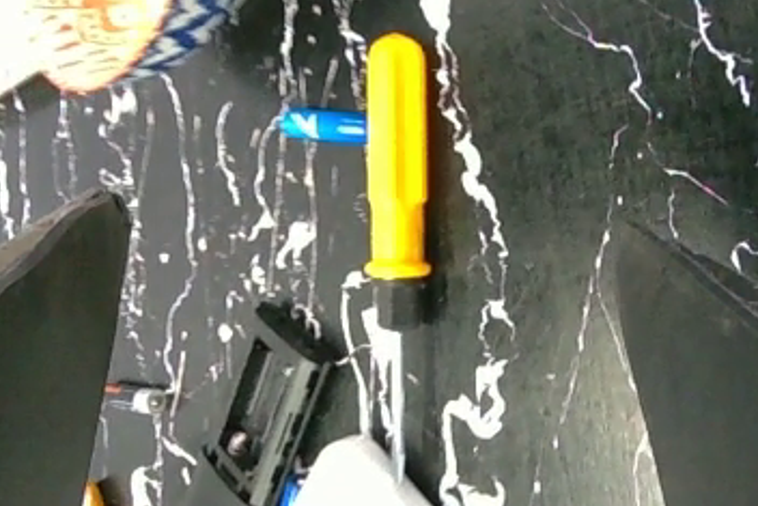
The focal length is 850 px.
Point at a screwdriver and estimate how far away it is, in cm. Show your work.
Position in the image: (397, 63)
Edges: (398, 35), (398, 474)
Span in the image = 474 - 35 = 439 px
Physical span ≈ 13.2 cm
Distance = focal length * physical span / span in the image = 850 * 13.2 / 439 = 25.6 cm
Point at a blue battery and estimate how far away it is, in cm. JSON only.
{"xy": [306, 123], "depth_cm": 28.4}
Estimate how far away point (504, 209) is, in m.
0.242
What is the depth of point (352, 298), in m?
0.280
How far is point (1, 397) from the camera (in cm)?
9.7
